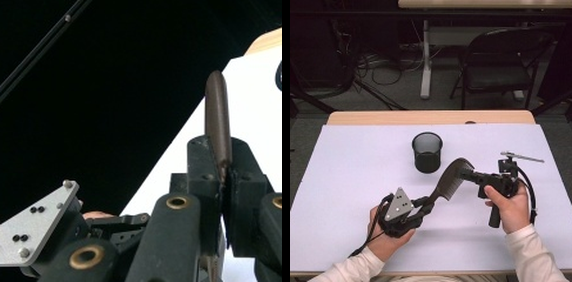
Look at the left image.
**Which of point <175, 41> and point <250, 272> is at the front, depth-wise? Answer in a sentence.**
The nearer one is point <250, 272>.

**What's the camera's distance to point <101, 9>? Tell me briefly.**
120.0 centimeters.

**Estimate depth: point <49, 104>. Tell me briefly.**
About 117.4 centimeters.

